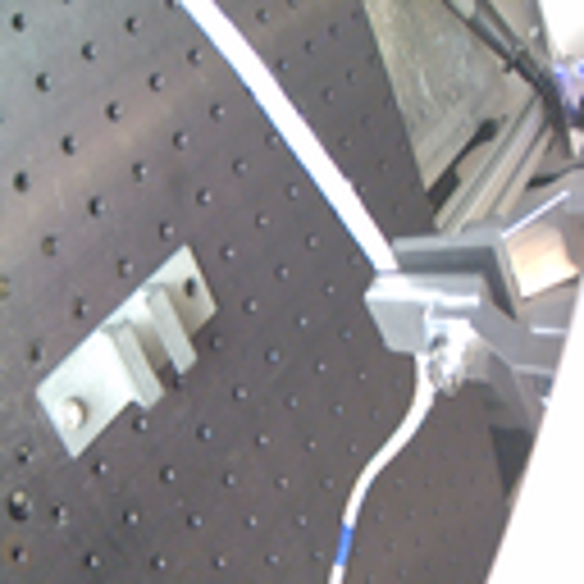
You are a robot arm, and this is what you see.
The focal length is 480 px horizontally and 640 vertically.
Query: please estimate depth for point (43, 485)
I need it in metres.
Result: 0.188 m.
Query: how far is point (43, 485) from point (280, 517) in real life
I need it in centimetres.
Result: 13.4 cm.
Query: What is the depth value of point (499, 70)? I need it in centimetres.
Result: 67.2 cm.
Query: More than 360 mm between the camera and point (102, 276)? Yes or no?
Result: No.
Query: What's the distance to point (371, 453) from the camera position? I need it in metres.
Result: 0.309 m.
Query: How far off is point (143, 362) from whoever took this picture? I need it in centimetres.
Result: 18.9 cm.
